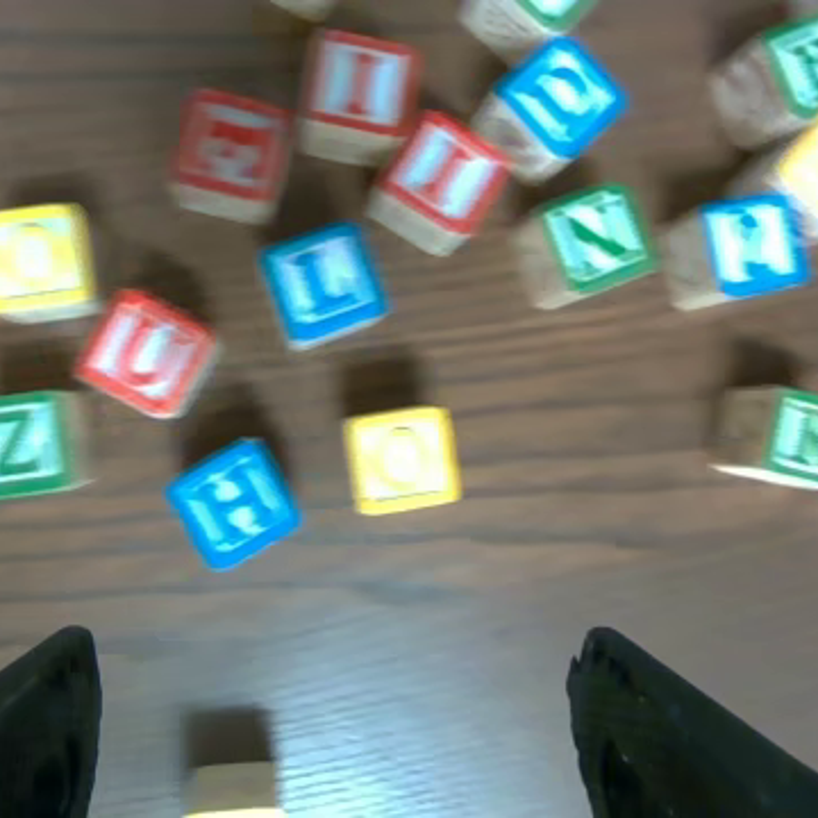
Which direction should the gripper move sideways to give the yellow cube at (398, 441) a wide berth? left
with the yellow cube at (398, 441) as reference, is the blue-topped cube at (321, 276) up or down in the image up
